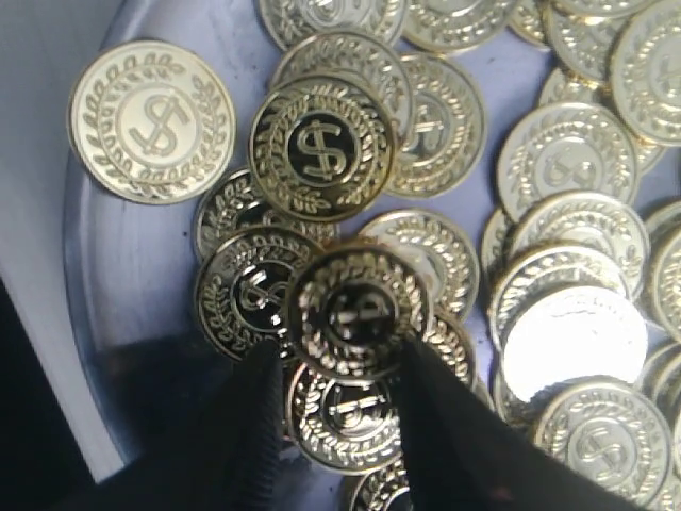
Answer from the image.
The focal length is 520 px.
Input: Compute the depth of the point at <195, 102> in camera coordinates. Measure in cm.
Output: ~11.4 cm
Input: Tell me the distance between the camera and the point at <167, 289>. Measure in cm.
Output: ~12.3 cm
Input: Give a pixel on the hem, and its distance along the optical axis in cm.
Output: no hem in this image
Input: Is a plate in the frame? Reply YES or NO.
Output: YES
